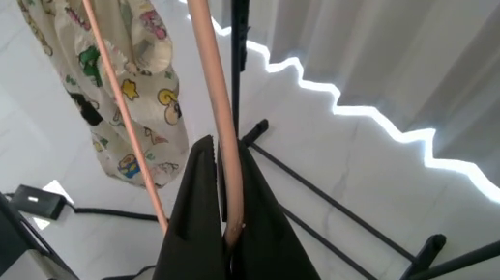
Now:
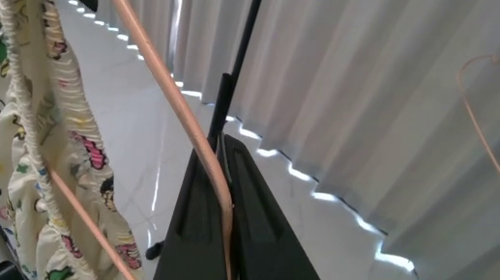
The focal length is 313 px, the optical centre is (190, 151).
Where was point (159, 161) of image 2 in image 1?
[186, 84]
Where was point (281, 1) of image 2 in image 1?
out of view
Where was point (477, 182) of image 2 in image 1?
out of view
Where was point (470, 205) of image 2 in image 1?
out of view
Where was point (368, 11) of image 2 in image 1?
out of view
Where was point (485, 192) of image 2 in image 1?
out of view
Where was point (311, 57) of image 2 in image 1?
out of view
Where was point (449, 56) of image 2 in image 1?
out of view
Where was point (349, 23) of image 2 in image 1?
out of view
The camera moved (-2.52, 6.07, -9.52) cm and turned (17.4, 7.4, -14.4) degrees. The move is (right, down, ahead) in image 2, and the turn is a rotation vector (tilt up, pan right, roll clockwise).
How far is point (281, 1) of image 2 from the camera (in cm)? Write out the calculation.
Match in image 1: out of view, so can't triangulate
Depth ≈ 119.0 cm
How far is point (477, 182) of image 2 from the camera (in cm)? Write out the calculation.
Match in image 1: out of view, so can't triangulate
Depth ≈ 94.5 cm
